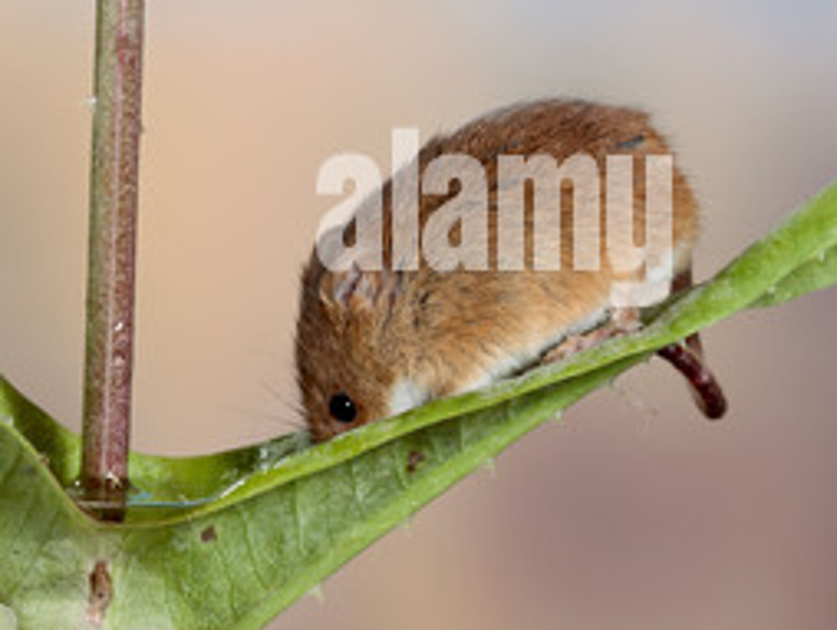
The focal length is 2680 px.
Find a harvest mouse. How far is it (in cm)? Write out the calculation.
Position in the image: (492, 265)
Edge pixels: (298, 357), (683, 176)
Size in the image = √((683 − 298)² + (357 − 176)²) = 425 px
Actual size ≈ 5.0 cm
Distance from the camera = focal length × actual size / size in the image = 2680 × 5.0 / 425 = 31.5 cm
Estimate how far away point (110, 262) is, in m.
0.234
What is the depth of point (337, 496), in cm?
23.8
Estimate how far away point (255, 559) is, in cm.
23.9
